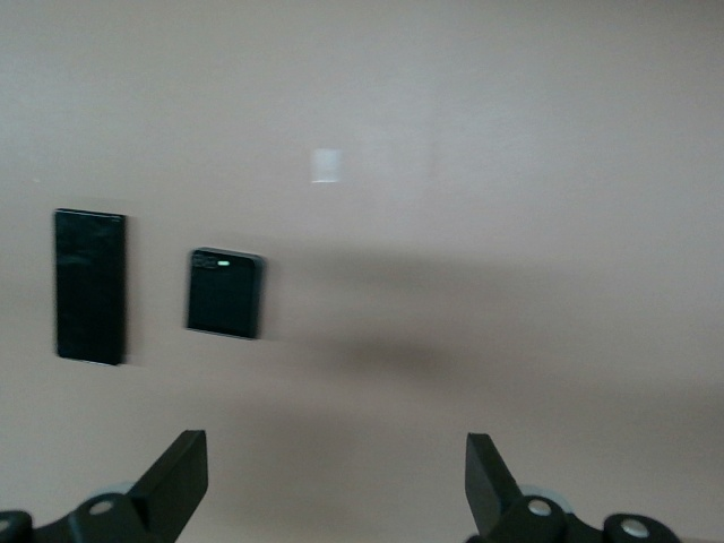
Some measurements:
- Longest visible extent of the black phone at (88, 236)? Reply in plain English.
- I make the black phone at (88, 236) about 15.6 cm.
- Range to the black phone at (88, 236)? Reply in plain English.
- It's roughly 43.3 cm from the lens.
